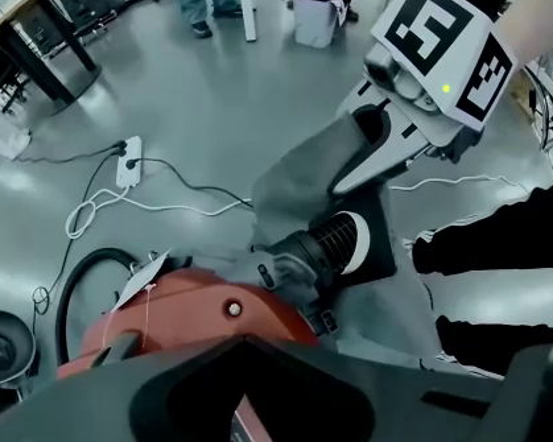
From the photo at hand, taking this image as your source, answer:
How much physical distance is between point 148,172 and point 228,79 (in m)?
0.562

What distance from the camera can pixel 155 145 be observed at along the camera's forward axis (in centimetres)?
65.7

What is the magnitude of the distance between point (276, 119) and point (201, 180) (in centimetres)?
35.9

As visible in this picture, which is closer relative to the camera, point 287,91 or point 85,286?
point 85,286

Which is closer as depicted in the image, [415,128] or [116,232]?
[415,128]

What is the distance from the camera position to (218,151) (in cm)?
65.0

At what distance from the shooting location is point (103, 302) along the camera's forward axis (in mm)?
454

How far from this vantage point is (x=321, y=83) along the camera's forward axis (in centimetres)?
80.5

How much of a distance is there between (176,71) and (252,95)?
0.501m

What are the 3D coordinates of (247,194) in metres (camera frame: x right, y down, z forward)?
(-0.086, -0.080, 0.596)

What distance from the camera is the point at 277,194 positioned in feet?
0.757

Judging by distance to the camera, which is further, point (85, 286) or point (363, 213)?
point (85, 286)

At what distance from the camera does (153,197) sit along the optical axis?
1.908ft

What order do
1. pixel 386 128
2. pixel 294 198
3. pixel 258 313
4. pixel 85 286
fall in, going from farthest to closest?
pixel 85 286 > pixel 294 198 > pixel 386 128 > pixel 258 313

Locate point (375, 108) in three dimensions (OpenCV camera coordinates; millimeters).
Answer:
(89, -99, 162)

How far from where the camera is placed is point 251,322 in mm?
110

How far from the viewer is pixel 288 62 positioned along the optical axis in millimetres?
862

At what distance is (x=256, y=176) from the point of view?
24.38 inches

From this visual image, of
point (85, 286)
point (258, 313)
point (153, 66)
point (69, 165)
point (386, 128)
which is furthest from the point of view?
point (153, 66)

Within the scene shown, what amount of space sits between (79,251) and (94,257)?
0.391 ft

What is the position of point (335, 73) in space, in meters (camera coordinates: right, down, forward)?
(0.298, -0.698, 0.844)

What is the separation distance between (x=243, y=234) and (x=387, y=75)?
1.588ft

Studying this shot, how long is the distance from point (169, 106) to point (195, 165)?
1.267ft
